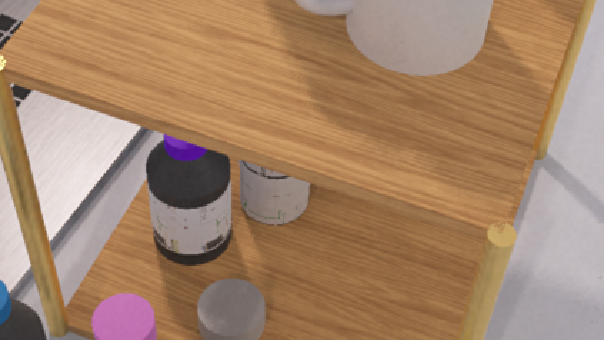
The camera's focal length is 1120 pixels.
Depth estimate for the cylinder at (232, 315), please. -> It's 79.2cm away.
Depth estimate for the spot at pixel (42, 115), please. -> It's 92.5cm away.
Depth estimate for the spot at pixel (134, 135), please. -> It's 91.6cm away.
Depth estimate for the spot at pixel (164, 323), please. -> It's 81.2cm away.
